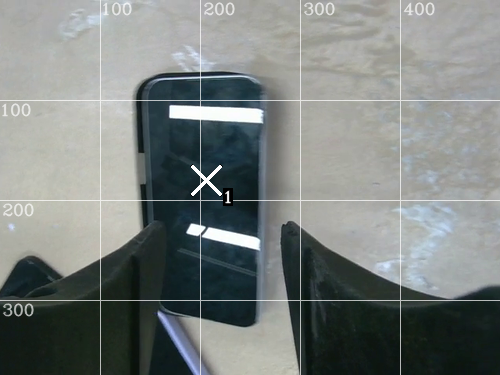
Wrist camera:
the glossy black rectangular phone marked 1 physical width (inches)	3.0
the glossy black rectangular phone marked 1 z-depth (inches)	7.7
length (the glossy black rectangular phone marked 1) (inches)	5.9
